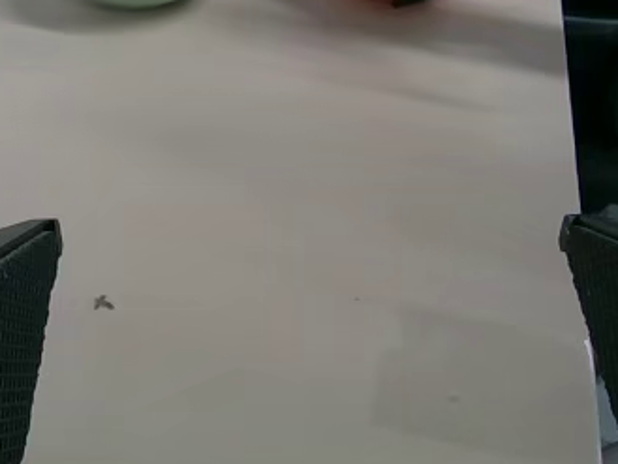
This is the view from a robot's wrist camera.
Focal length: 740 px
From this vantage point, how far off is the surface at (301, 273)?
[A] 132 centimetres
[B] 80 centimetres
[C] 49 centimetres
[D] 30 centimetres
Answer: D
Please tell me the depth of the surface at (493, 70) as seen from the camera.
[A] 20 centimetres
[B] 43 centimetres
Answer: B
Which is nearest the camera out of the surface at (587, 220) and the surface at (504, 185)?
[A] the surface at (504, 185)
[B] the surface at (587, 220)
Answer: B
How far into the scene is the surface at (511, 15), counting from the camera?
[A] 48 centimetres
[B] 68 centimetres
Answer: A
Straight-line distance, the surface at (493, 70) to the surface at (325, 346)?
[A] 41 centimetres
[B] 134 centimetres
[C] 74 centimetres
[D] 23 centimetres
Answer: D
